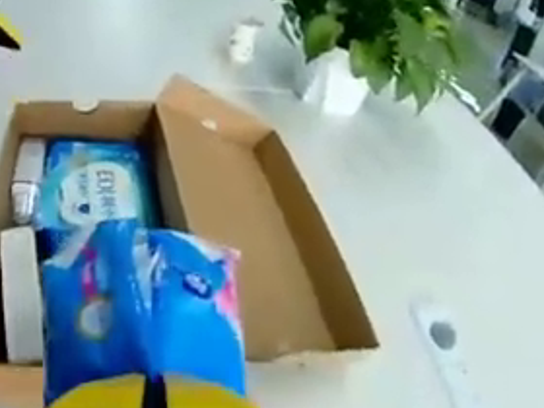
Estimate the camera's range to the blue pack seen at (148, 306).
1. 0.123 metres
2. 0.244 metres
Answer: 1. 0.123 metres
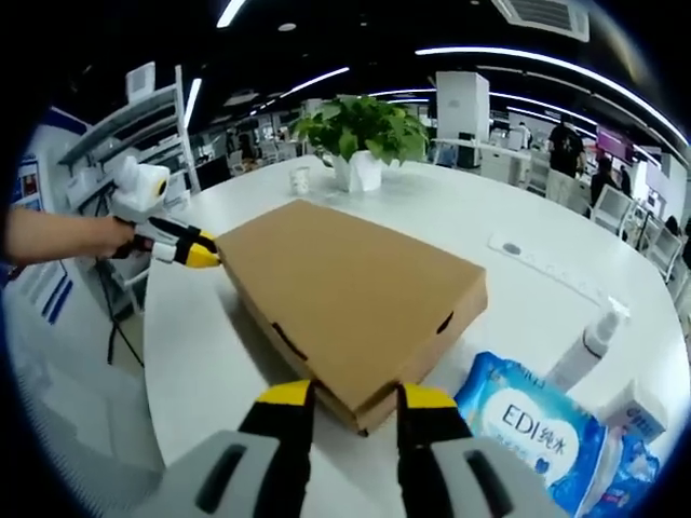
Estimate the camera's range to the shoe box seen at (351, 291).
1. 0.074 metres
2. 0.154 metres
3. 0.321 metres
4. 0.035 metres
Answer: 2. 0.154 metres
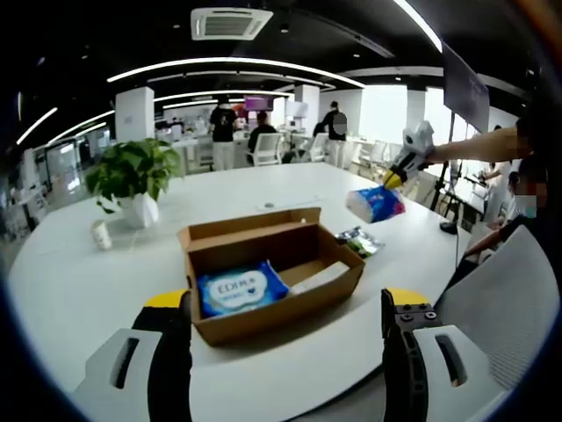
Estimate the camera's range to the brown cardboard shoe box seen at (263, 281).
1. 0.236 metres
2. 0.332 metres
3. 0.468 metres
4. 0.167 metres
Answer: 2. 0.332 metres
